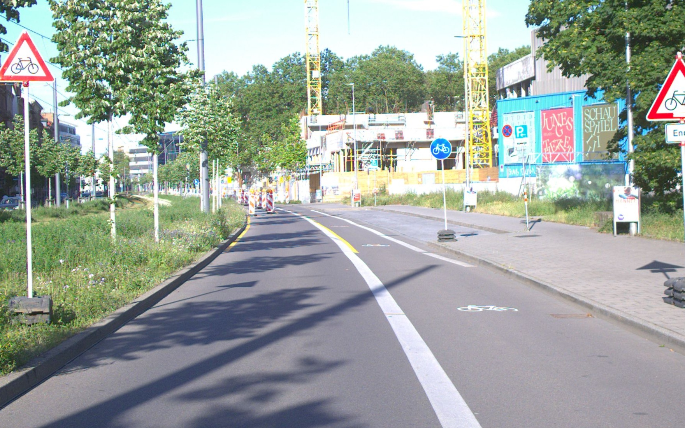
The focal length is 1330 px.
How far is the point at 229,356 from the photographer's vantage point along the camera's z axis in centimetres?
1215

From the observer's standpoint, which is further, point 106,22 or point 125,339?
point 106,22

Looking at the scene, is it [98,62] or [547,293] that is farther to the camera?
[98,62]

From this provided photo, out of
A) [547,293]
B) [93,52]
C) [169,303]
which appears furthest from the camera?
[93,52]

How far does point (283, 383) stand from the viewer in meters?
10.4

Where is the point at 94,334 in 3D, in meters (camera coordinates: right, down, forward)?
(-2.40, 1.16, 12.92)

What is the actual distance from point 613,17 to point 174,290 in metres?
19.7

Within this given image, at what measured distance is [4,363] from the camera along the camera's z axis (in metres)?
9.86

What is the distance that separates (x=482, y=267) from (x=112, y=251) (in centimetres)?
727

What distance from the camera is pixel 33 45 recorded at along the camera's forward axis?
520 inches

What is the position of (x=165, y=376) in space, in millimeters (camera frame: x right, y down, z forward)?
(-1444, 1317, 10898)

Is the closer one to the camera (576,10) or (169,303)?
(169,303)

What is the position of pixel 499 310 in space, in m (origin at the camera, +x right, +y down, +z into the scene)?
(2.01, 1.23, 17.02)

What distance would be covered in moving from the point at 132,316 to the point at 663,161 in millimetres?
20118

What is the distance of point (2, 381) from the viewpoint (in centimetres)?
968

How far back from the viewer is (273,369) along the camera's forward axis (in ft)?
36.7

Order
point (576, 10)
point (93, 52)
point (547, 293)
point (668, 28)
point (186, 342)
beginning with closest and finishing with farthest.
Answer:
point (186, 342)
point (547, 293)
point (93, 52)
point (668, 28)
point (576, 10)

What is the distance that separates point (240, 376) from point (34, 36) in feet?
14.5

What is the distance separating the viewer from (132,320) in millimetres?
14836

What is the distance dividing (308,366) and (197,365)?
961 millimetres

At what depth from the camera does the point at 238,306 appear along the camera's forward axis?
1707 centimetres

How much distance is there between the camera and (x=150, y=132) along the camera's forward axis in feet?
104

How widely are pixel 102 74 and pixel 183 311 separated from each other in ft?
29.2
